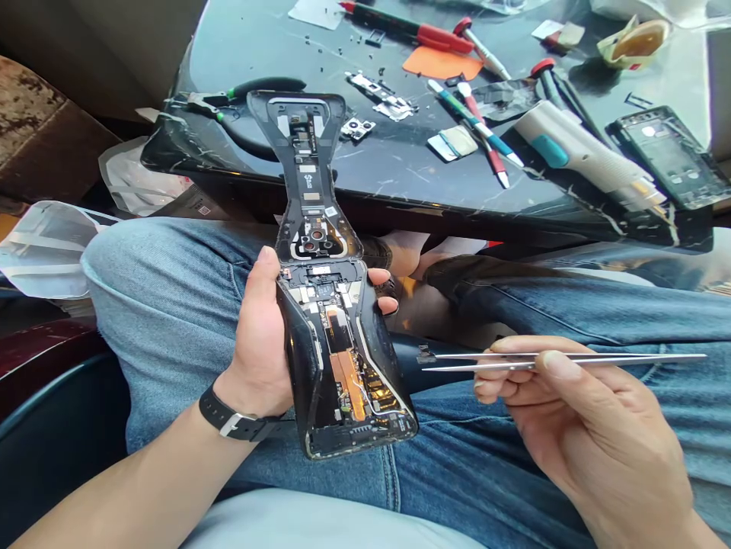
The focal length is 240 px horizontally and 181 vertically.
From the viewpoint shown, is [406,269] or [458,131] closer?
[458,131]

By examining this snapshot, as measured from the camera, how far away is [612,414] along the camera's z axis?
0.136 m

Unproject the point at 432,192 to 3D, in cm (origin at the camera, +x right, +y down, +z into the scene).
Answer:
(6.2, -10.3, 23.7)

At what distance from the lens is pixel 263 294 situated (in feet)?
0.518

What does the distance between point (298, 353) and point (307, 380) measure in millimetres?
22

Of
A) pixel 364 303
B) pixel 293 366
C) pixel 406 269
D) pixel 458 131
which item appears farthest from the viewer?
pixel 406 269

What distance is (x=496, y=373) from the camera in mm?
163

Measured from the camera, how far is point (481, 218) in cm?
25.5

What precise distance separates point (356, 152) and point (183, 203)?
0.600 meters

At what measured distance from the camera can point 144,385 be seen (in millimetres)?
194

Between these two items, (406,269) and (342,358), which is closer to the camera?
(342,358)

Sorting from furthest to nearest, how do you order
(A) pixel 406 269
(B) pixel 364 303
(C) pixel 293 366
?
(A) pixel 406 269, (B) pixel 364 303, (C) pixel 293 366

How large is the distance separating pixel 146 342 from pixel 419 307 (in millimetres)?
769

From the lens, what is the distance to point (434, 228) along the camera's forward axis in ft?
1.570

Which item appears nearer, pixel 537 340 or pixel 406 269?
pixel 537 340

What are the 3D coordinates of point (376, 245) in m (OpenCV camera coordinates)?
(0.018, -0.071, 0.447)

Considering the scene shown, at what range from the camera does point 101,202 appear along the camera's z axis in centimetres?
69.4

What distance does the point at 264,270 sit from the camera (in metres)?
0.163

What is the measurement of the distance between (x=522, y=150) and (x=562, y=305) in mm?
223

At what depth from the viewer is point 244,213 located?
298 millimetres

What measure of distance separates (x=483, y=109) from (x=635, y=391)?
1.077 feet

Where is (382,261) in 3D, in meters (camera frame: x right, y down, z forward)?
(0.029, -0.031, 0.458)

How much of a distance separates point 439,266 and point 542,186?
23.0 cm
